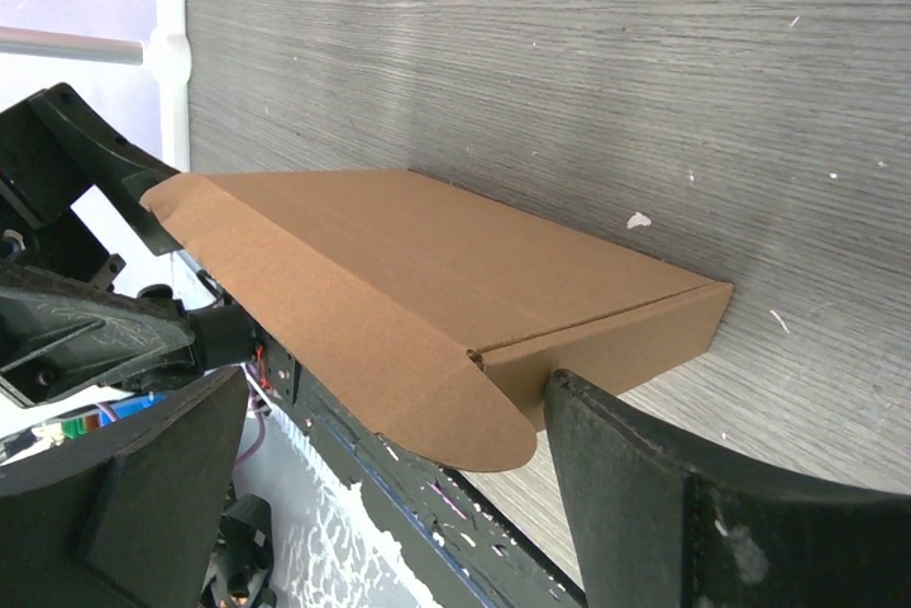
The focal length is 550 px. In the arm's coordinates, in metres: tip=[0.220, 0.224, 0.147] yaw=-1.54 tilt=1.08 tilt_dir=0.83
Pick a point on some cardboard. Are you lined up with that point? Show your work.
Cardboard: pixel (433, 297)
Going straight down, the gripper lands at: (391, 377)
Error right in the image: about -0.005 m, ignoring height (the point only appears right of the landing spot because of the viewpoint)
Error up in the image: about 0.019 m
Image right, in the arm's axes = (cos(yaw), sin(yaw)) = (cos(-1.54), sin(-1.54)) = (0.031, -1.000)
Image up, in the arm's axes = (-sin(yaw), cos(yaw)) = (1.000, 0.031)
Move = error right * image right + error up * image up = -0.005 * (0.031, -1.000) + 0.019 * (1.000, 0.031) = (0.019, 0.006) m
New position = tip + move = (0.220, 0.224) + (0.019, 0.006) = (0.239, 0.230) m
Distance to move = sqrt(0.019^2 + 0.006^2) = 0.01992 m
Lined up (within 0.02 m)? 0.01992 < 0.02, so yes
